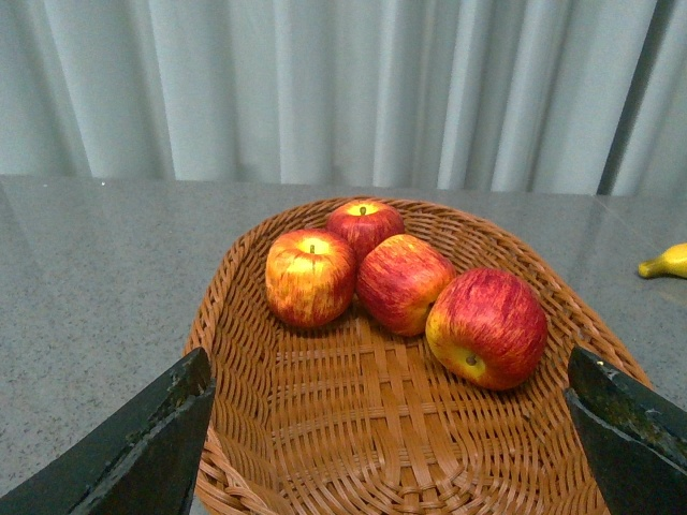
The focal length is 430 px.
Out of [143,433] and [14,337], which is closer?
[143,433]

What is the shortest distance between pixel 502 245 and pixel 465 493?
0.680ft

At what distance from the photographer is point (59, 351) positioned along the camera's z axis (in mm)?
321

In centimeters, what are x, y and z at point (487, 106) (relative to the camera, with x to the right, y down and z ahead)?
(21.2, -23.0, 62.5)

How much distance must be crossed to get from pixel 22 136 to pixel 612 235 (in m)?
0.838

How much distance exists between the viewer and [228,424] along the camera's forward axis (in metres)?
0.205

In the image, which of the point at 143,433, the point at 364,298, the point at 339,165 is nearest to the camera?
the point at 143,433

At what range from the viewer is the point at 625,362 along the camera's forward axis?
0.223 meters

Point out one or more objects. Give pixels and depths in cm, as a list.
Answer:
- apples [398, 280]: 28.9 cm

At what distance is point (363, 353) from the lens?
306 millimetres

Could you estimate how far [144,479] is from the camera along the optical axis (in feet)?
0.228

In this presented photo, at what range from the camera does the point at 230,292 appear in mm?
284

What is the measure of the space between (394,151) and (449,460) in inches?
19.31

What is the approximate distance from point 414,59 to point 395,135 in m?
0.104

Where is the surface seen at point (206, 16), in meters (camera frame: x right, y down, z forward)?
(-0.180, -0.326, 0.560)

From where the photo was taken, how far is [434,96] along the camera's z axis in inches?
24.41

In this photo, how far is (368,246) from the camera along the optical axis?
1.109 ft

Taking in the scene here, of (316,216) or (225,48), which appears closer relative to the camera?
(316,216)
